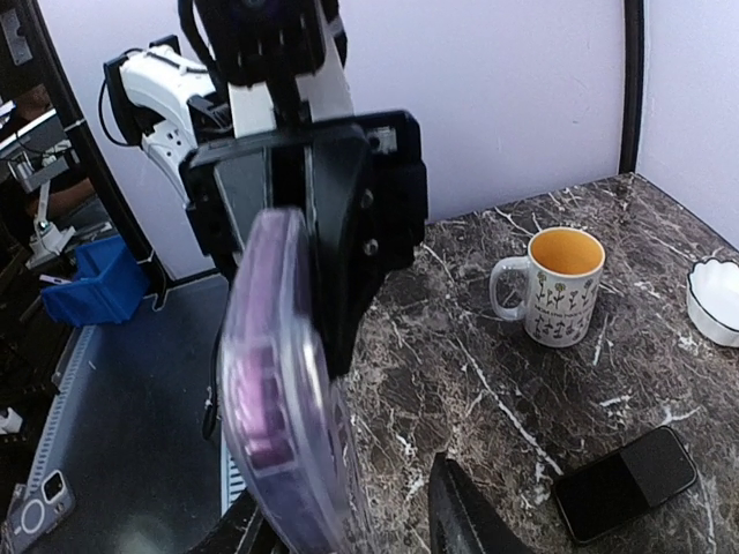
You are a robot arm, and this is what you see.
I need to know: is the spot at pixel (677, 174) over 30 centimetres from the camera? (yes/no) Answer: yes
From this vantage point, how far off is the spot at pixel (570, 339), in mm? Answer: 415 millimetres
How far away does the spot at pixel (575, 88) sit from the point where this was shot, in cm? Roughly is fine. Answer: 62 centimetres
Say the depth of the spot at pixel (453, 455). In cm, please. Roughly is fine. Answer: 37 centimetres
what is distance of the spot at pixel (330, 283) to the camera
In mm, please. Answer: 104 millimetres
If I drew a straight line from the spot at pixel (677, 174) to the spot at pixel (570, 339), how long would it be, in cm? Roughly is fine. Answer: 50 centimetres
